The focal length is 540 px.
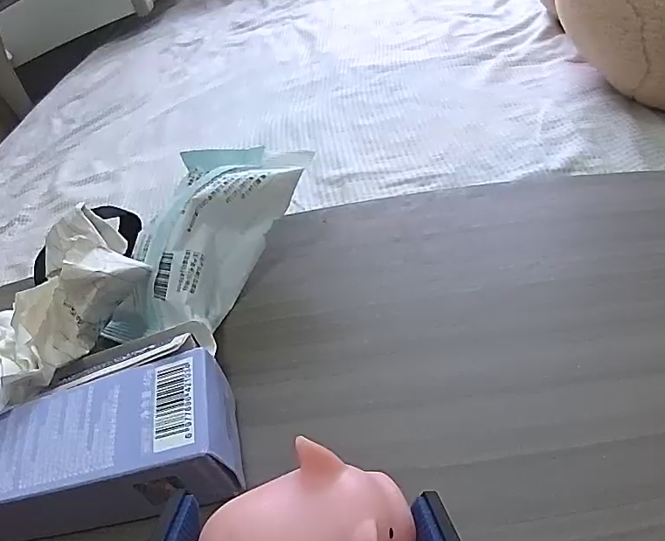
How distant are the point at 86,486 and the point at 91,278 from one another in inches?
3.40

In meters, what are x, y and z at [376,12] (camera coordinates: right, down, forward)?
(0.083, -0.478, 0.906)

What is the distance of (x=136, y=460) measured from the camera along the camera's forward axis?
0.148m

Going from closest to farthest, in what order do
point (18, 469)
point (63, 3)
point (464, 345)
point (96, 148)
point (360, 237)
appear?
point (18, 469)
point (464, 345)
point (360, 237)
point (96, 148)
point (63, 3)

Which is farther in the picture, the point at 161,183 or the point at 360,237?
the point at 161,183

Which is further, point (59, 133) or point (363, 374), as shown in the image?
point (59, 133)

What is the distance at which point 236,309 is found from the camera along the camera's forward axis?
0.773 feet

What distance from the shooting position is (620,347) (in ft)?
0.579

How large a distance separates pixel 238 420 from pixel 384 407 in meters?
0.055

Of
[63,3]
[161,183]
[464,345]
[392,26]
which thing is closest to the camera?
[464,345]

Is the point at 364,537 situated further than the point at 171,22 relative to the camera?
No

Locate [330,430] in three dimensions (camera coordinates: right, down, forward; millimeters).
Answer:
(0, 55, 178)

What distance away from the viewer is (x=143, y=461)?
14.7 cm

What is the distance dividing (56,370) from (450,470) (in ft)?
0.503

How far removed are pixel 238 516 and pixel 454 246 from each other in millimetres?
166

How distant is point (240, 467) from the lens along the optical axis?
0.169 metres

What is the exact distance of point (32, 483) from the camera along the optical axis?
0.489 feet

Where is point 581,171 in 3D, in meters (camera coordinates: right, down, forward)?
(0.209, -0.091, 0.417)

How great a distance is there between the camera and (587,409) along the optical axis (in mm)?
162

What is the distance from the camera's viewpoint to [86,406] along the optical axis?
0.169 metres

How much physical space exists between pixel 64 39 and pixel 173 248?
4.478 ft

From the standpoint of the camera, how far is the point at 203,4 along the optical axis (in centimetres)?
134.9

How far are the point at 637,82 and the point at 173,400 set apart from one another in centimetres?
53.1
